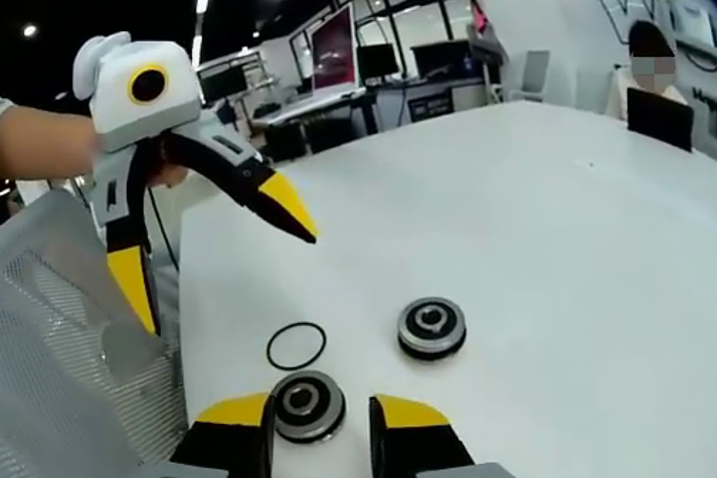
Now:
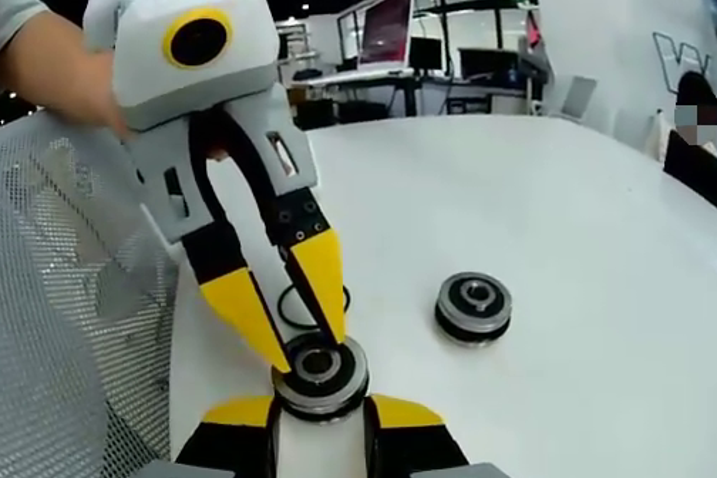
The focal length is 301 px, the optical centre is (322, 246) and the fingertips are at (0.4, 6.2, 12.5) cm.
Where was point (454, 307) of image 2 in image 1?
[412, 335]
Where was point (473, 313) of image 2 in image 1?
[429, 337]
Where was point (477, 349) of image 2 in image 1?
[440, 364]
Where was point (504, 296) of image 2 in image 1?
[456, 315]
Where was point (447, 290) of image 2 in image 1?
[404, 320]
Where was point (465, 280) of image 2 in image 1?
[419, 308]
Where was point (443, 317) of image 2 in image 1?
[404, 344]
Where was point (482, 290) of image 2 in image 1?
[435, 314]
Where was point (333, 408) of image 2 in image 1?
[317, 433]
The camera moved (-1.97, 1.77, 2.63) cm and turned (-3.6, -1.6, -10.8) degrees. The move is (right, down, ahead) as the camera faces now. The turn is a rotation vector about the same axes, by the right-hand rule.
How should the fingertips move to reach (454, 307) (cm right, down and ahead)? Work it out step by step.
Match in image 1: (412, 335)
Lens distortion: too large to triangulate
Depth ≈ 13.8 cm
Right of the camera ≈ 6.6 cm
Down from the camera ≈ 3.0 cm
From the fingertips = (right, down, depth) - fingertips = (6.6, 3.0, 13.8) - (0.4, 6.2, 12.5) = (6.2, -3.2, 1.3) cm
Would closing now pinch that exact spot? no
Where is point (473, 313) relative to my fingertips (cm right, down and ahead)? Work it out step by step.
Match in image 1: (429, 337)
Lens distortion: too large to triangulate
Depth ≈ 13.2 cm
Right of the camera ≈ 7.3 cm
Down from the camera ≈ 3.3 cm
From the fingertips = (right, down, depth) - fingertips = (7.3, 3.3, 13.2) - (0.4, 6.2, 12.5) = (6.9, -2.9, 0.7) cm
Would closing now pinch that exact spot? no
